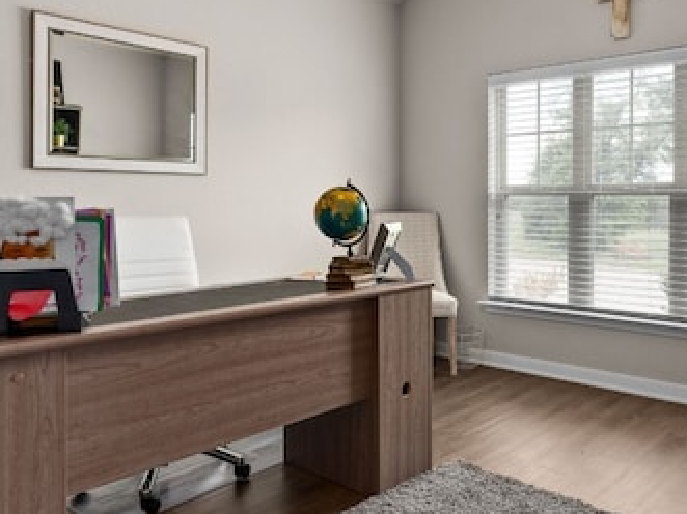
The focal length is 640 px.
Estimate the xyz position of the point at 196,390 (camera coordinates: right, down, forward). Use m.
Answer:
(-0.41, 0.37, 1.96)

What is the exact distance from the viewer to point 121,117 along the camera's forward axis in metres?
3.28

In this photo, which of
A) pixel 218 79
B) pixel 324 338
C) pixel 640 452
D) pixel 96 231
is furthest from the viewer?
pixel 218 79

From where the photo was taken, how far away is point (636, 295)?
3468mm

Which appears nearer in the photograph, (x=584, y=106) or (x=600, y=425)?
(x=600, y=425)

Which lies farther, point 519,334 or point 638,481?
point 519,334

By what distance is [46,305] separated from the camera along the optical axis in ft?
5.49

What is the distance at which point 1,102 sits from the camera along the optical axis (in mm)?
2915

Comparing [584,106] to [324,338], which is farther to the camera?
[584,106]

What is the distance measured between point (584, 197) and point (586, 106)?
541mm

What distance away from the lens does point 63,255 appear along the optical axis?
5.54 ft

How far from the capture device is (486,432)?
3.02 meters

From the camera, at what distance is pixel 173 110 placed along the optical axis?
342 centimetres

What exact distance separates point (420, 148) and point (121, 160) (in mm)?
2043

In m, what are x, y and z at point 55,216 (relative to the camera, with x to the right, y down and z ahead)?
(-0.68, -0.11, 1.66)

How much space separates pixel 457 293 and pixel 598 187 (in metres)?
1.23

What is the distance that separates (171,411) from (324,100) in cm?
264

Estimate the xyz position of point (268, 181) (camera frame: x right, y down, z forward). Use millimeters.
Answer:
(-424, -456, 3868)

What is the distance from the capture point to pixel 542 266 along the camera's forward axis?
3.90 meters

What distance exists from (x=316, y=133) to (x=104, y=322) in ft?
8.18

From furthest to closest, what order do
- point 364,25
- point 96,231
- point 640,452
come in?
point 364,25 → point 640,452 → point 96,231

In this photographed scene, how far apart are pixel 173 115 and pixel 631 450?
2.73 m

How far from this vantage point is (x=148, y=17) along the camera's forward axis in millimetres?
3290
